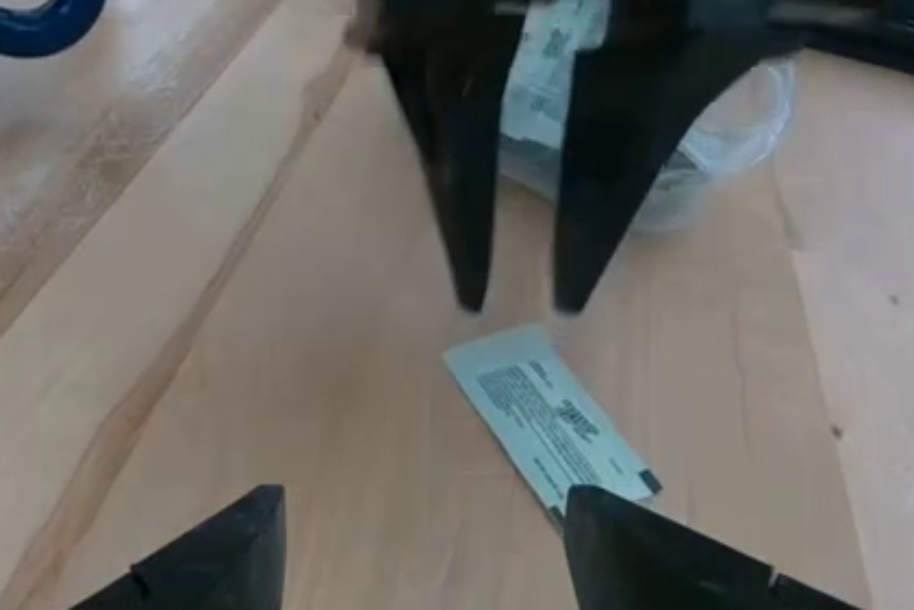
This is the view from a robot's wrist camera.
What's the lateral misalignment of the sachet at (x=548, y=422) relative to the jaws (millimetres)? 43 to the right
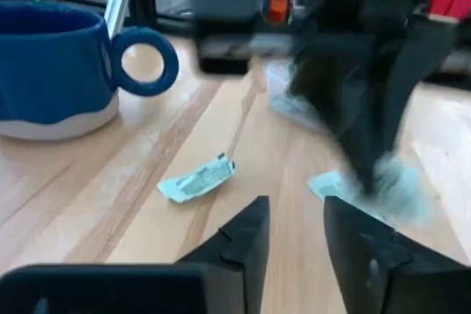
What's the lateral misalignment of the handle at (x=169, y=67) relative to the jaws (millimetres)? 107 to the left
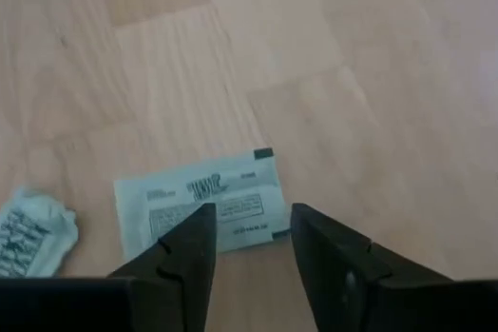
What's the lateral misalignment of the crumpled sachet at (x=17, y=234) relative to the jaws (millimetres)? 86 to the left
